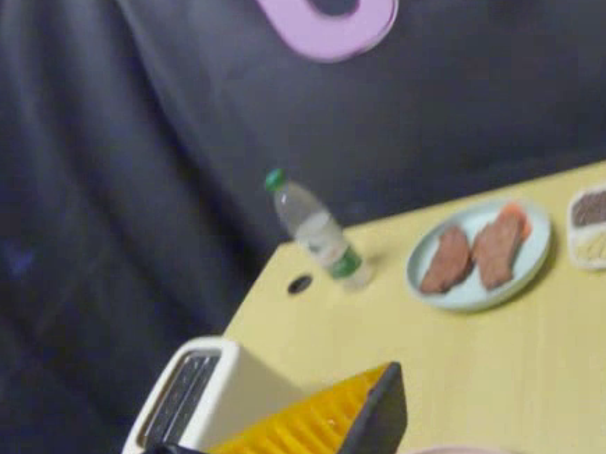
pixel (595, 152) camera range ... 25.0 in
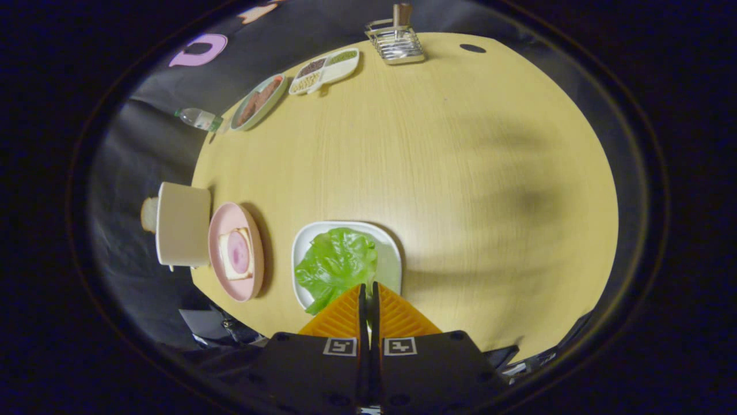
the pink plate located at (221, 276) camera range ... 11.9 in
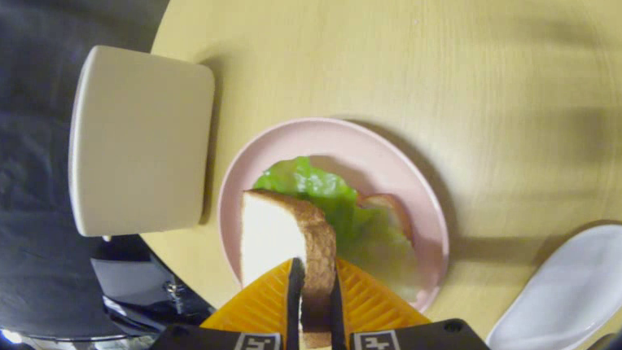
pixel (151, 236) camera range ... 19.0 in
